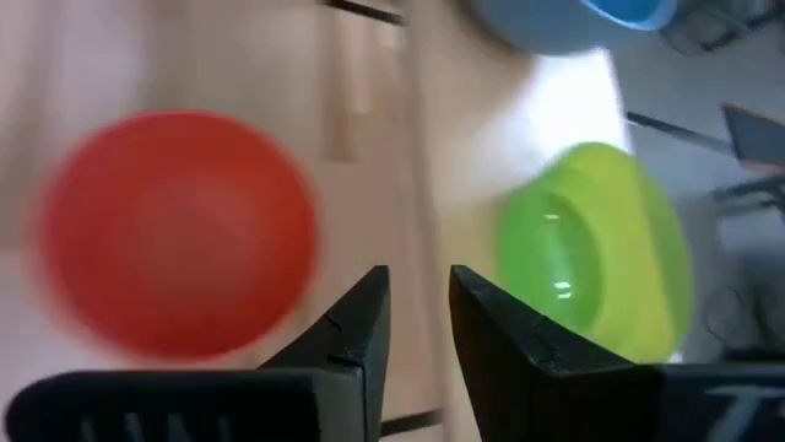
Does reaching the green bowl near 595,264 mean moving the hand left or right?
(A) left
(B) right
B

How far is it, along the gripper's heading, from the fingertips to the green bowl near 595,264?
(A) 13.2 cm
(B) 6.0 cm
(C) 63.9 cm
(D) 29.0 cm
A

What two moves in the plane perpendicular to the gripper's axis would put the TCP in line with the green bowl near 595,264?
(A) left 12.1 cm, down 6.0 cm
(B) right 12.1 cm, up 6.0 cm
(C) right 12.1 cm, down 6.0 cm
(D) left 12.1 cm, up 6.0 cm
C

